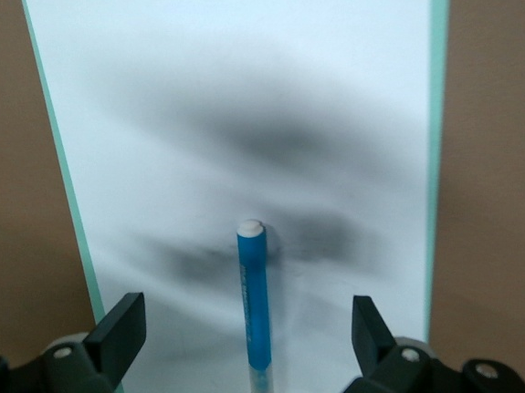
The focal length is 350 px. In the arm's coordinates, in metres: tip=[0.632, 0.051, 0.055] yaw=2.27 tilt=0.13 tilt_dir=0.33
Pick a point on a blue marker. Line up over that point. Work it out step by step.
Blue marker: pixel (251, 237)
Spot straight below the gripper: (259, 259)
Offset right in the image ≈ -0.004 m
Offset up in the image ≈ 0.014 m
Image right, in the arm's axes = (cos(yaw), sin(yaw)) = (cos(2.27), sin(2.27)) = (-0.644, 0.765)
Image up, in the arm's axes = (-sin(yaw), cos(yaw)) = (-0.765, -0.644)
Move = offset right × image right + offset up × image up = -0.004 × (-0.644, 0.765) + 0.014 × (-0.765, -0.644) = (-0.008, -0.012) m
New position = tip + move = (0.632, 0.051) + (-0.008, -0.012) = (0.624, 0.039) m
Length of the move = √((-0.008)² + (-0.012)²) = 0.014 m
Already lined up (within 0.02 m)? 0.014 < 0.02, so yes
